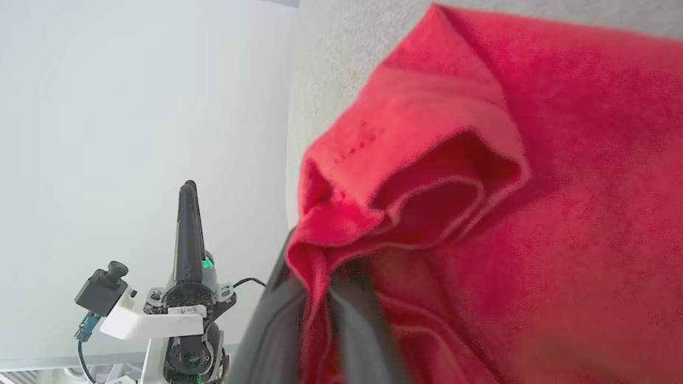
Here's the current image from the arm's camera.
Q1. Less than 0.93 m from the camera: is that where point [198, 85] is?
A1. Yes

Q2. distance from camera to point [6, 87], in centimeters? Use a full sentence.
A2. Relative to the camera, point [6, 87] sits at a depth of 61 cm.

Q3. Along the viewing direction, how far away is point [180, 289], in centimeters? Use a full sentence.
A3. From the viewpoint of this photo, point [180, 289] is 30 cm away.

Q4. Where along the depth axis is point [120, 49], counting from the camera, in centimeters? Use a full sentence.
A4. The estimated depth of point [120, 49] from the camera is 68 cm.

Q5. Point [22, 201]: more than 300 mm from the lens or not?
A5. Yes

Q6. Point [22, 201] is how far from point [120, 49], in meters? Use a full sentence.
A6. distance from point [120, 49] to point [22, 201] is roughly 0.35 m

